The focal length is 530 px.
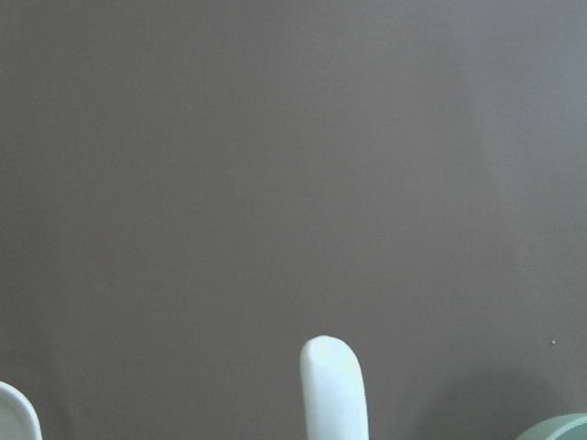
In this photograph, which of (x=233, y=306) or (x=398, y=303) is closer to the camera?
(x=233, y=306)

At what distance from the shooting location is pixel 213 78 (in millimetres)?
335

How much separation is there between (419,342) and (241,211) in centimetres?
14.2

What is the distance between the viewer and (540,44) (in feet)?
1.29

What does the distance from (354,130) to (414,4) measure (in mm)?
105

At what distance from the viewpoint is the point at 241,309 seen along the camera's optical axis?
12.70 inches

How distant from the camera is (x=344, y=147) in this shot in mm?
350

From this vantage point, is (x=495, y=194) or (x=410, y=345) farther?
(x=495, y=194)

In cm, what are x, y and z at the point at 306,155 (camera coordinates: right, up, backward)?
(0.8, 4.1, -34.3)

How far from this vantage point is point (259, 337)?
1.059 ft

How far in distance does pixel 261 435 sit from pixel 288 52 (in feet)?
0.79

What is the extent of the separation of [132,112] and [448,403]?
270 millimetres

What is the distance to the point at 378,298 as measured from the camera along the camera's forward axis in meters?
0.34

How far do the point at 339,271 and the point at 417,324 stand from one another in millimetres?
63

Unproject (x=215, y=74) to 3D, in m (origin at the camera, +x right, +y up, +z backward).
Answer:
(-0.049, 0.092, -0.336)

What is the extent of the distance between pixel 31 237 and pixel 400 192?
22.6 centimetres

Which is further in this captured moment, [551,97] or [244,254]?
[551,97]

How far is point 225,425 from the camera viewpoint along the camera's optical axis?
1.026 feet

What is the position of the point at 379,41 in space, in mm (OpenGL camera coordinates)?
(59, 122, -364)

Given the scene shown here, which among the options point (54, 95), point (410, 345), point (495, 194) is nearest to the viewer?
point (54, 95)

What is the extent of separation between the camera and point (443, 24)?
0.38 m

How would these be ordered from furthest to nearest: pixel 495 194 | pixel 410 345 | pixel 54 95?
pixel 495 194, pixel 410 345, pixel 54 95

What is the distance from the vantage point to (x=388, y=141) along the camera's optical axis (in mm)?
357
